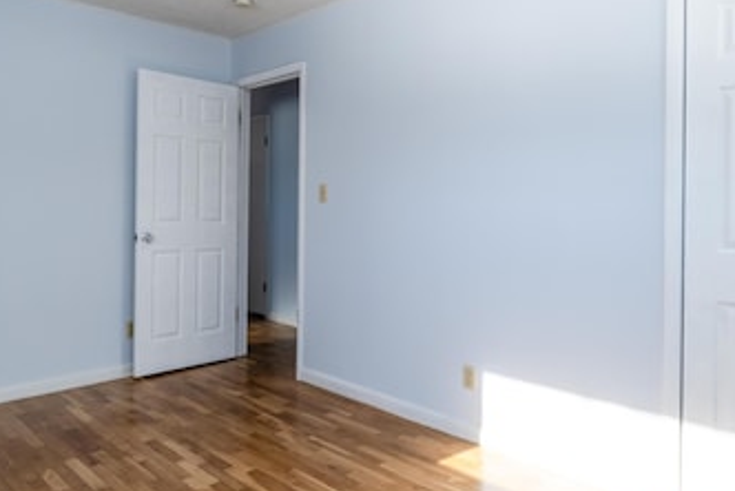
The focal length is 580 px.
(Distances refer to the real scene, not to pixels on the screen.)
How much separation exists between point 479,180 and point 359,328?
130 centimetres

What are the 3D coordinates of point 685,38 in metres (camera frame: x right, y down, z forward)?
(1.29, -0.85, 2.33)

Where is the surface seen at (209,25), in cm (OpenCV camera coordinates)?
(-120, -168, 432)

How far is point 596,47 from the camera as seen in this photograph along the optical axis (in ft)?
8.45

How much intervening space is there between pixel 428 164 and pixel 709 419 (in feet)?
5.91

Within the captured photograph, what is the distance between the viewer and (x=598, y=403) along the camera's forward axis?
263cm

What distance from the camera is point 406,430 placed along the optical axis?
10.8 ft

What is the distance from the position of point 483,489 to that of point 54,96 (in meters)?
3.50

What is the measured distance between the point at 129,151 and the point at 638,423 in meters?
3.60

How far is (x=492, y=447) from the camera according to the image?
3033mm

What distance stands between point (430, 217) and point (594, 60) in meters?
1.19

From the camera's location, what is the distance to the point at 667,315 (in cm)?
241

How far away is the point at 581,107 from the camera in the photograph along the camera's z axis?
2.63 m

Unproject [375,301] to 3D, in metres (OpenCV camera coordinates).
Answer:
(0.05, 0.34, 3.67)

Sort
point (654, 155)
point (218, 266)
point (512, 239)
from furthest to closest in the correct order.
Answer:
1. point (218, 266)
2. point (512, 239)
3. point (654, 155)

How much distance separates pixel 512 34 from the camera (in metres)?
2.87

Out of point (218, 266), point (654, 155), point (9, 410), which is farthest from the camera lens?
point (218, 266)

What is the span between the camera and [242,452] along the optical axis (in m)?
2.96

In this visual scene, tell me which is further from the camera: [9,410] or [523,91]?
[9,410]

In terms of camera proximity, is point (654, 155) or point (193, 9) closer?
point (654, 155)

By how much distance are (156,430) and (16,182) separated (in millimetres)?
1820

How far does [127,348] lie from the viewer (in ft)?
13.8

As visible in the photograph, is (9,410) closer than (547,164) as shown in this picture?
No
